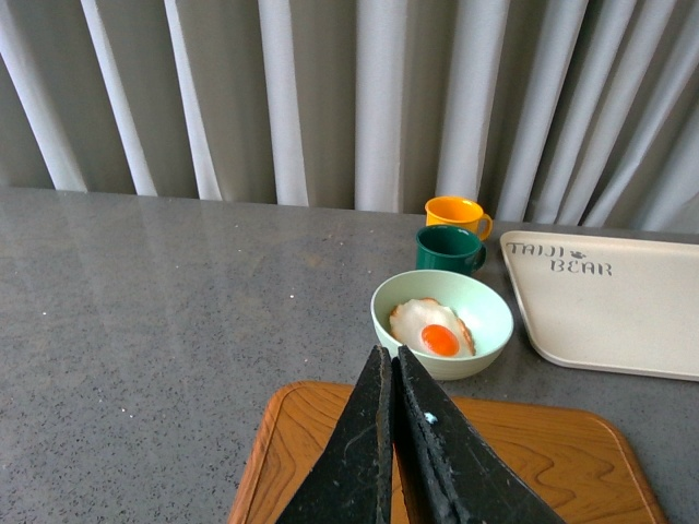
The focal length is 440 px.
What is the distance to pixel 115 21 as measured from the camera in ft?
1.895

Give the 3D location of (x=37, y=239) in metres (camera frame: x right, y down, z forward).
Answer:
(-0.448, -0.042, 0.621)

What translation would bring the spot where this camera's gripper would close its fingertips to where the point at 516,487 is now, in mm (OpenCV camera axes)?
(14, 9, -41)

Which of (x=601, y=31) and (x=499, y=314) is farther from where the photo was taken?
(x=601, y=31)

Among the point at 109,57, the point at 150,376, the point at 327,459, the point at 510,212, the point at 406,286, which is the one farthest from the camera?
the point at 510,212

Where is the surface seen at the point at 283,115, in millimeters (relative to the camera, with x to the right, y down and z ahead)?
(-94, -221, 626)

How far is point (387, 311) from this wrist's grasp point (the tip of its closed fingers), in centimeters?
33.6

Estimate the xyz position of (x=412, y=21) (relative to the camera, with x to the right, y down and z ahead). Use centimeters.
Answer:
(7.8, -30.5, 53.3)

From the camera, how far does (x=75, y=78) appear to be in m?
0.666

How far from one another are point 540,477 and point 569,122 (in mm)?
484

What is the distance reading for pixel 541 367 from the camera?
0.421 m

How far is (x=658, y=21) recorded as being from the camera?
1.660 feet

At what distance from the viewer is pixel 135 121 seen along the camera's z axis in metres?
0.655

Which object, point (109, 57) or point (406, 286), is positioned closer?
point (406, 286)

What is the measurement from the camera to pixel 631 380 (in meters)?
0.409

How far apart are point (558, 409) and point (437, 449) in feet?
1.146

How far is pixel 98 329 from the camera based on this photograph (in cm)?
45.8

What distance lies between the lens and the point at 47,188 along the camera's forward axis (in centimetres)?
78.0

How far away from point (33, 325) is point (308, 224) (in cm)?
36.7

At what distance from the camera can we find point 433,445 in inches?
2.66

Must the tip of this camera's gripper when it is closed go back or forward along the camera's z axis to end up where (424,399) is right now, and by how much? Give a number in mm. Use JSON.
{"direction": "back", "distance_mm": 23}

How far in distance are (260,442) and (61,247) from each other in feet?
1.501

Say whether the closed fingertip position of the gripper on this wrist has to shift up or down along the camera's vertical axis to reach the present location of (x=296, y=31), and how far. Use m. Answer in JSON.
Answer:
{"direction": "up", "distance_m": 0.324}

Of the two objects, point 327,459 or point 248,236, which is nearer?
point 327,459

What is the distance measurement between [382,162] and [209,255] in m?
0.286

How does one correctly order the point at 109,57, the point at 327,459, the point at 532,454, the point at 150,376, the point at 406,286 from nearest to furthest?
the point at 327,459 → the point at 532,454 → the point at 150,376 → the point at 406,286 → the point at 109,57

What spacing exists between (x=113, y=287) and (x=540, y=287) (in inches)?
20.43
